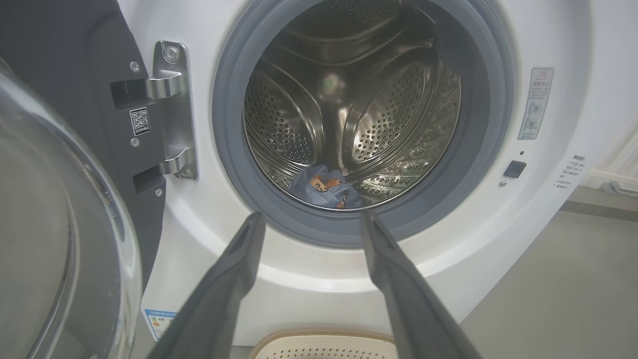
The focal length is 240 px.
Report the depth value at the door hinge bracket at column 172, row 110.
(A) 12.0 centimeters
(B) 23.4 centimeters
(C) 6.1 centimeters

B

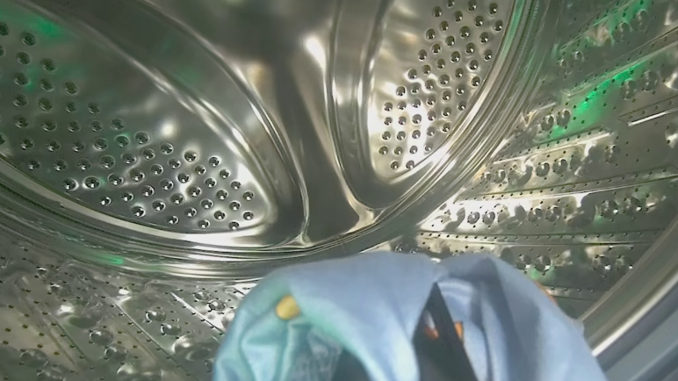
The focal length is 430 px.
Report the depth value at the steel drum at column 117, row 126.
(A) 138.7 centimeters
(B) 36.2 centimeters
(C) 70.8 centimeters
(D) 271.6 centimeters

B

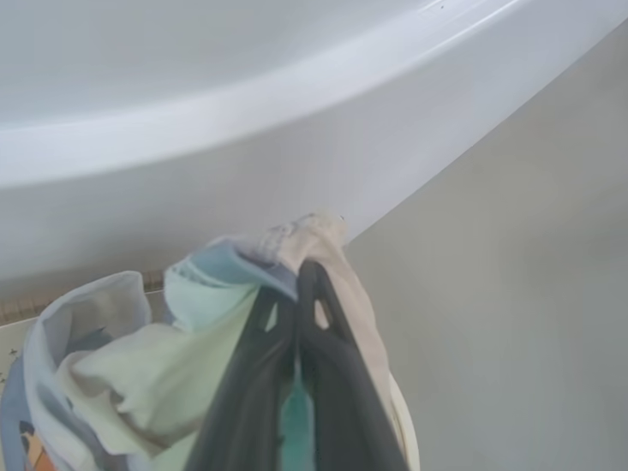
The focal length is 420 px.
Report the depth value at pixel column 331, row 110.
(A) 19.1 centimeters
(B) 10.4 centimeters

A

